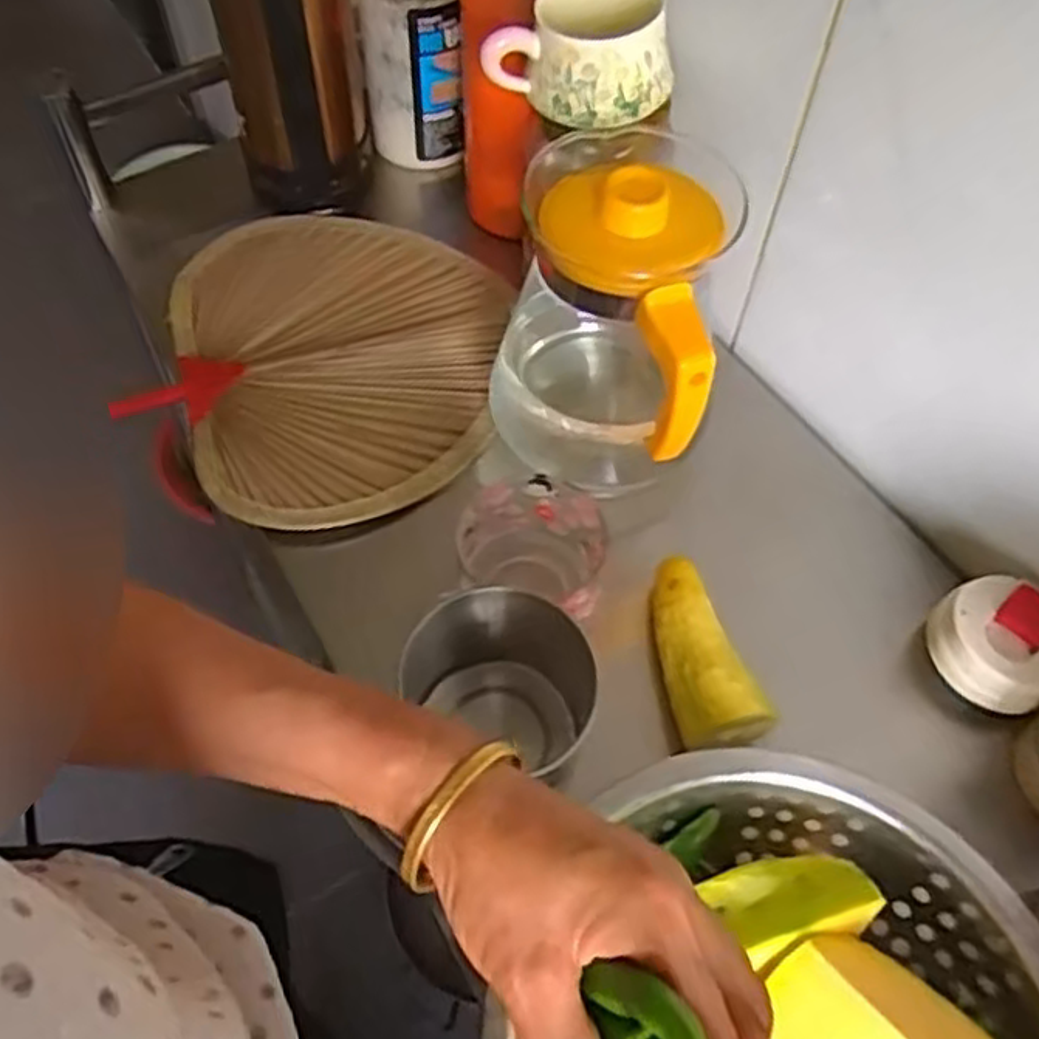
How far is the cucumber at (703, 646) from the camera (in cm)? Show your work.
Opposite edges: (657, 568), (753, 743)
Physical span ≈ 11.9 cm
Span in the image = √((753 - 657)² + (743 - 568)²) = 200 px
Focal length ≈ 950 px
Depth = focal length · physical span / span in the image = 950 · 11.9 / 200 = 56.5 cm
